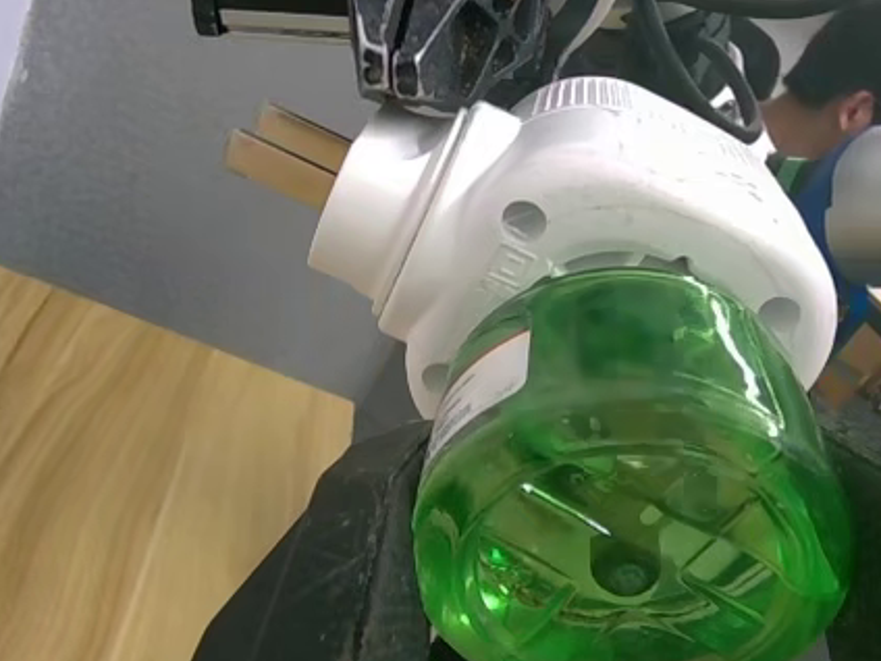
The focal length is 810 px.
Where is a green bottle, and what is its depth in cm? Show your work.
Position in the image: (630, 531)
Opposite edges: (414, 525), (824, 457)
Apparent size = sqrt((824 - 414)^2 + (525 - 457)^2) = 416 px
Real size ≈ 3.9 cm
Distance from the camera = focal length * real size / apparent size = 810 * 3.9 / 416 = 7.6 cm
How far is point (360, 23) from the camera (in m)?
0.111
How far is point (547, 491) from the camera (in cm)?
7.6
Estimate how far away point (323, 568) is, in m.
0.067
